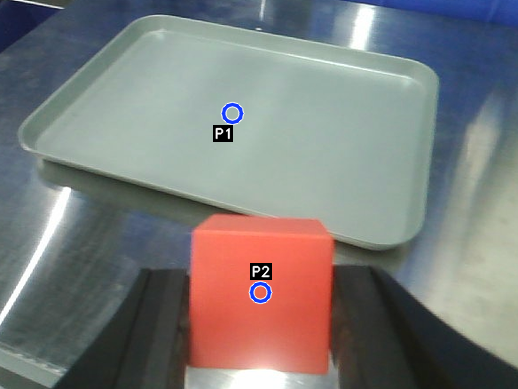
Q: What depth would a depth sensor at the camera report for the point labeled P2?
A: about 10 cm
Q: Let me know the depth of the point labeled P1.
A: about 42 cm
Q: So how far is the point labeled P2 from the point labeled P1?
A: about 33 cm
